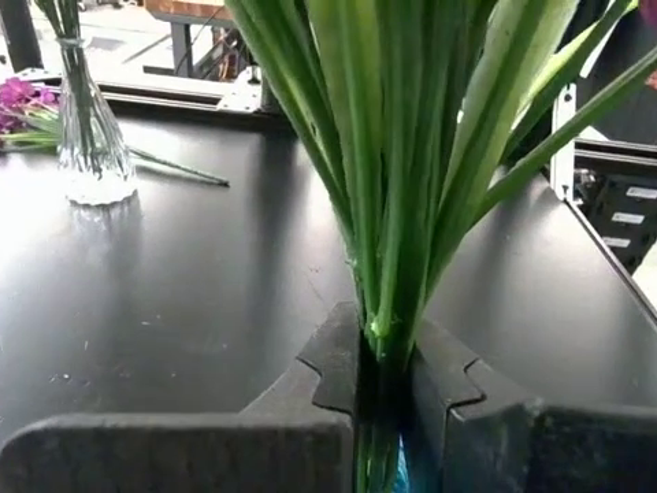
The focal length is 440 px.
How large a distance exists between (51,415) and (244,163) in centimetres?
34.0

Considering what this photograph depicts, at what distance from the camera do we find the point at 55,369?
279 mm

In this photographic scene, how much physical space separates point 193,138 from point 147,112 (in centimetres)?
10.6

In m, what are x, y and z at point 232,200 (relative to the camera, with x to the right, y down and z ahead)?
(-0.099, -0.047, 0.459)

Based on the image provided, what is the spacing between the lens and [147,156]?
0.509 m

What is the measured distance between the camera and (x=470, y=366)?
71mm

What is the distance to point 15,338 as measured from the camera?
294 mm

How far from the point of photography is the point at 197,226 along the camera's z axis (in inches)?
16.36

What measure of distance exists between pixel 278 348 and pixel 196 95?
0.476m

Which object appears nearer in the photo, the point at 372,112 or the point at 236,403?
the point at 372,112

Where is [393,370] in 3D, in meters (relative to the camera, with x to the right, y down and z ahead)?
(0.013, 0.025, 0.088)

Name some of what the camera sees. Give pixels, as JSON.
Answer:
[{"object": "clear vase", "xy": [89, 130]}]

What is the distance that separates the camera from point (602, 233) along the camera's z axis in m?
0.671

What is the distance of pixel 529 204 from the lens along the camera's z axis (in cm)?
51.5

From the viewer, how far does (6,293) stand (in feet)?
1.070

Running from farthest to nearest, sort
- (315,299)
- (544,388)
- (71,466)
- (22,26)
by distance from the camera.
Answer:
(22,26)
(315,299)
(544,388)
(71,466)
